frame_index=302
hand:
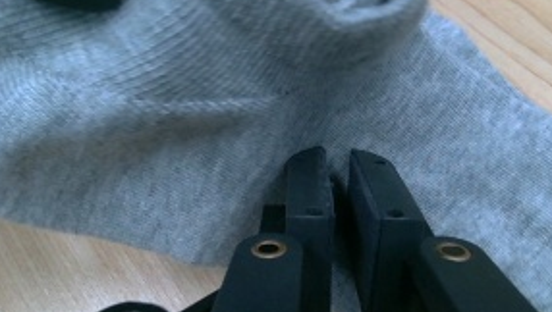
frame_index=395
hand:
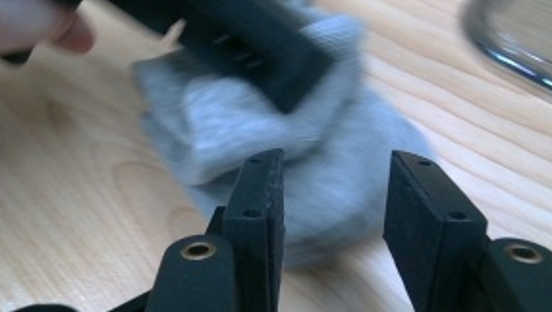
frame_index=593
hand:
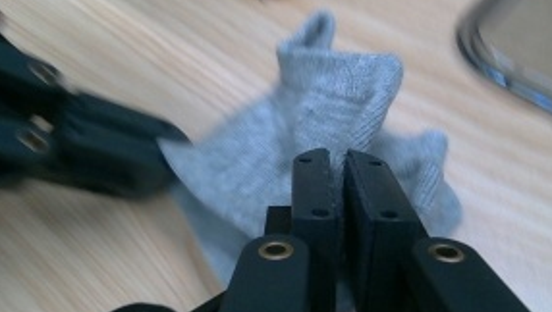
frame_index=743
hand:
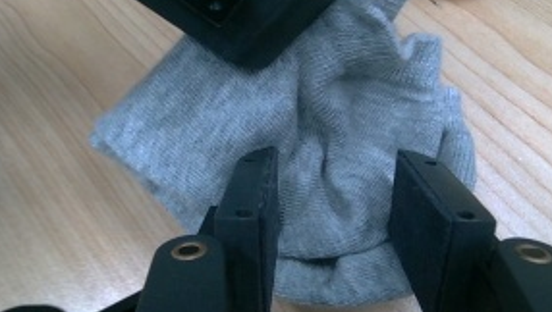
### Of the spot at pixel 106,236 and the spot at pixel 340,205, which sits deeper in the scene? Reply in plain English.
Probably the spot at pixel 106,236.

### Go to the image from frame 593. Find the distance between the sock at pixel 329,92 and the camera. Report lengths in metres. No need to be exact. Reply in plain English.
Looks like 0.14 metres.

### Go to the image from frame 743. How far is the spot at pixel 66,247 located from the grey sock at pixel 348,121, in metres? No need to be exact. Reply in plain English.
About 0.09 metres apart.

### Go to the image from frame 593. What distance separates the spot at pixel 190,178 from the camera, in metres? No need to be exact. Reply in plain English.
Estimated at 0.12 metres.

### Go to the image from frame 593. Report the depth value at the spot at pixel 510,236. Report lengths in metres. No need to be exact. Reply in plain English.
It's about 0.13 metres away.

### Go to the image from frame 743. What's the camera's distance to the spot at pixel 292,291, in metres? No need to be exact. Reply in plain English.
Roughly 0.09 metres from the viewpoint.

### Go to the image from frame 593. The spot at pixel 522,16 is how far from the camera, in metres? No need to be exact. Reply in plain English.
0.19 metres from the camera.

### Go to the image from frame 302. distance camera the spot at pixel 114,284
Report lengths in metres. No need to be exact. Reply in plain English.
Around 0.11 metres.

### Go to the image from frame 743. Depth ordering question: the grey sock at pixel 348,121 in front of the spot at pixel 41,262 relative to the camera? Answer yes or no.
Yes.

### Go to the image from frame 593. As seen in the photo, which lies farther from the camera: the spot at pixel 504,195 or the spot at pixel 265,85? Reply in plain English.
The spot at pixel 265,85.

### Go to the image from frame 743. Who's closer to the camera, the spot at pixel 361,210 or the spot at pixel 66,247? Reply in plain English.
The spot at pixel 361,210 is closer to the camera.

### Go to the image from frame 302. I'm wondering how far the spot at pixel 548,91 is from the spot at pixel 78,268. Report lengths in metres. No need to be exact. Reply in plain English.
approx 0.15 metres

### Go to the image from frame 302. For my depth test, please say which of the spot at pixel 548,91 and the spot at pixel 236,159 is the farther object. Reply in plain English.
The spot at pixel 548,91 is deeper.

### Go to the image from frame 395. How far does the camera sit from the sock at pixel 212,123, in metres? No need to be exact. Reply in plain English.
0.11 metres from the camera.

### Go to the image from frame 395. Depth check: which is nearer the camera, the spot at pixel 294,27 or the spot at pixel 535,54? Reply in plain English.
It's the spot at pixel 294,27.

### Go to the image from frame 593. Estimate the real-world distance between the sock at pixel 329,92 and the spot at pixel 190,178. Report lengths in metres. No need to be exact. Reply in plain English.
Estimated: 0.05 metres.

